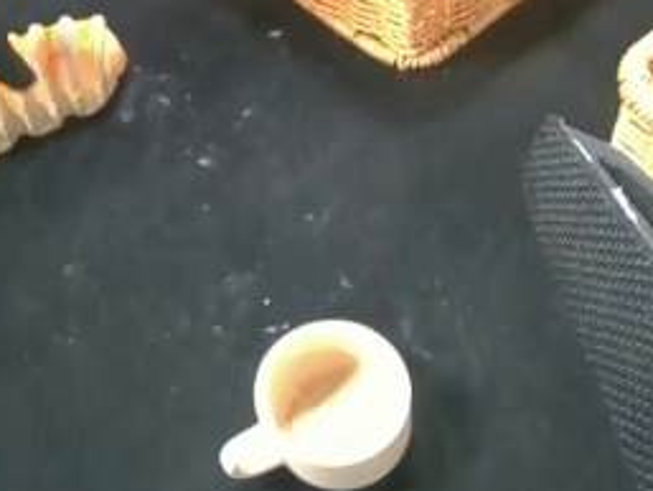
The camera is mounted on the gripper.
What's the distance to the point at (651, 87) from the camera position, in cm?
32.9 cm
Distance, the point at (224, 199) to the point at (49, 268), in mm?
93 mm
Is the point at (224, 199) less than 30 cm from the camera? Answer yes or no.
no
